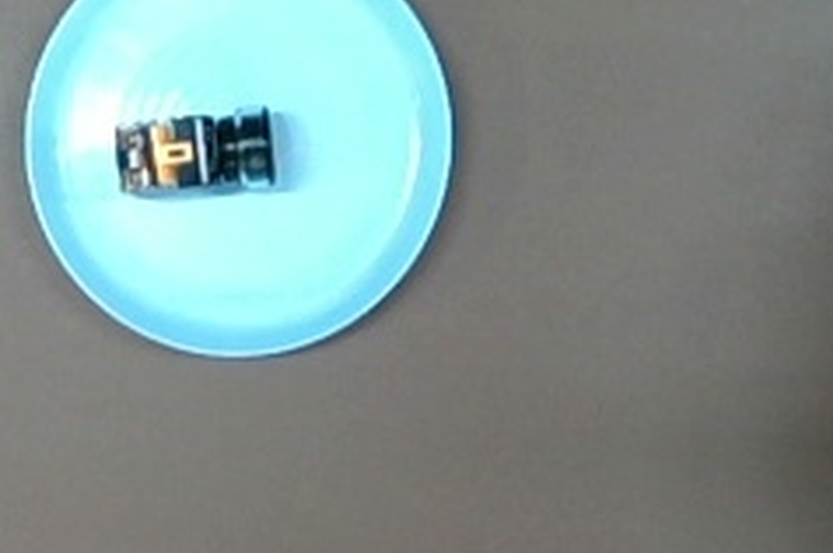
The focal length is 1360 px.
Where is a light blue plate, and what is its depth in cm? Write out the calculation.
Location: (225, 19)
Endpoints: (26, 140), (449, 140)
Apparent span = 449 - 26 = 423 px
Actual span ≈ 18.4 cm
Depth = focal length × actual span / apparent span = 1360 × 18.4 / 423 = 59.2 cm
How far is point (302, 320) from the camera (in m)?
0.601
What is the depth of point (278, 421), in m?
0.621
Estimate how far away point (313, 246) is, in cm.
60.5
